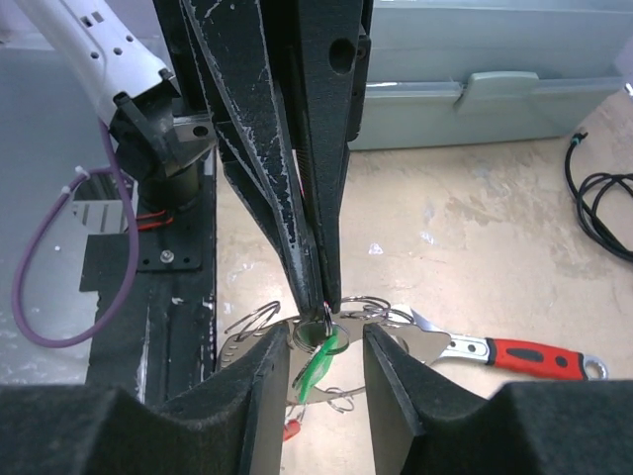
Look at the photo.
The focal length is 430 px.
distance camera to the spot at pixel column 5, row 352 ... 38.9cm
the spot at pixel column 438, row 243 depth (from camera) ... 51.4cm
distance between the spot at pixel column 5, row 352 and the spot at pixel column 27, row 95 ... 34.0cm
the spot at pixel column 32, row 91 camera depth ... 56.1cm
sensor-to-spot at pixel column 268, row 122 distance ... 12.6cm
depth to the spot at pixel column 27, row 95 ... 55.5cm
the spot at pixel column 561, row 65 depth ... 51.5cm
